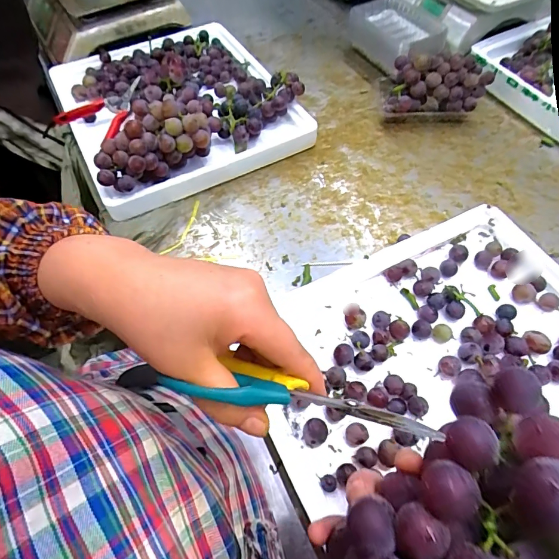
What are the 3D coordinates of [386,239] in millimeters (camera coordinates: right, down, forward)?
(162, -61, 593)

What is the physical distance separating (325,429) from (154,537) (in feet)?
0.846

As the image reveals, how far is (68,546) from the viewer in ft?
0.549

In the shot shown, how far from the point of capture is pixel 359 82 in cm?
79.0

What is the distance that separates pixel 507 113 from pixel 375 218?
36.2cm

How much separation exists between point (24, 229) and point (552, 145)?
78.7cm

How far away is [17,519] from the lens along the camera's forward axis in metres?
0.158

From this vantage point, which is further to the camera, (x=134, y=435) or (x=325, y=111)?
(x=325, y=111)

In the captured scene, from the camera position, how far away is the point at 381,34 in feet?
2.693

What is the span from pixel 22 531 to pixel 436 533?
180mm

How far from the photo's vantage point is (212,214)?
0.645 meters

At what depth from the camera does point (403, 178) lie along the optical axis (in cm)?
65.5

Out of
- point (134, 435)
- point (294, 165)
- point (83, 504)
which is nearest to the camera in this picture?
point (83, 504)

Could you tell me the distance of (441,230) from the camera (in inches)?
21.82

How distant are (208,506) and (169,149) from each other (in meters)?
0.510

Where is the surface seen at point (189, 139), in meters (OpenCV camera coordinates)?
(-0.138, -0.214, 0.598)

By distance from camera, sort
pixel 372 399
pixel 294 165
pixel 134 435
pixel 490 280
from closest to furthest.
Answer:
pixel 134 435 → pixel 372 399 → pixel 490 280 → pixel 294 165

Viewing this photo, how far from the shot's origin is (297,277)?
0.563 metres

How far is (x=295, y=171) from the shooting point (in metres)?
0.675

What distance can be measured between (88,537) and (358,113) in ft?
2.468

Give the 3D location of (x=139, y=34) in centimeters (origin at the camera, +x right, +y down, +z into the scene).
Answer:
(-30.0, -52.4, 83.5)

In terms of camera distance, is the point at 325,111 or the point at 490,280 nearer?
the point at 490,280
